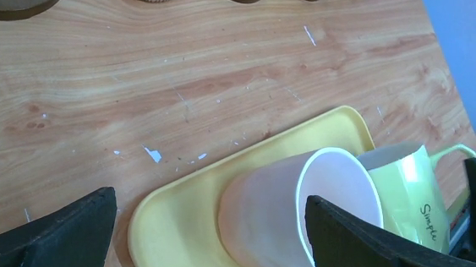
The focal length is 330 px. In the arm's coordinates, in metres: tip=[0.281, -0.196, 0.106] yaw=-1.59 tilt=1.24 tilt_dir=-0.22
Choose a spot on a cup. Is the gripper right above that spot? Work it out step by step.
Cup: pixel (262, 231)
Where the gripper would land: (140, 218)
Offset right in the picture: about 0.063 m
Offset up in the picture: about -0.007 m
Picture right, in the arm's axes = (cos(yaw), sin(yaw)) = (cos(-1.59), sin(-1.59)) = (-0.019, -1.000)
Picture up, in the arm's axes = (-sin(yaw), cos(yaw)) = (1.000, -0.019)
Move = offset right * picture right + offset up * picture up = 0.063 * (-0.019, -1.000) + (-0.007) * (1.000, -0.019) = (-0.008, -0.063) m
Target = tip + move = (0.281, -0.196) + (-0.008, -0.063) = (0.273, -0.259) m
Length of the move = sqrt((-0.008)^2 + (-0.063)^2) = 0.064 m
Lined up (within 0.02 m)? 0.064 >= 0.02, so no
